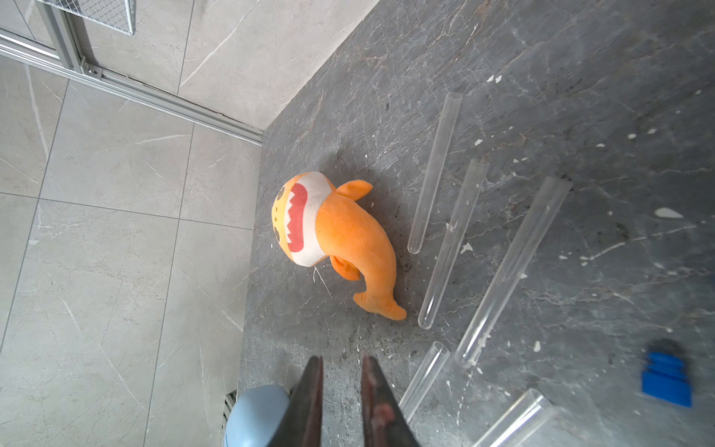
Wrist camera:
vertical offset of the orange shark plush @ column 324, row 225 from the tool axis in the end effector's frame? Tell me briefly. It's 0.041 m down.
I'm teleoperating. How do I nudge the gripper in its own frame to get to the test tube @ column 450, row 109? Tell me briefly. You'd move 0.100 m right, 0.073 m up and 0.200 m forward.
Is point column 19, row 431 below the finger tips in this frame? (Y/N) Y.
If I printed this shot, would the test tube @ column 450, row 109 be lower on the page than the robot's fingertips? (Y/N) N.
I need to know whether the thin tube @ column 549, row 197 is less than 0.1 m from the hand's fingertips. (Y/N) N
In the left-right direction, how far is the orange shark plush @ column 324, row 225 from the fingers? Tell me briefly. Should be 0.025 m left.
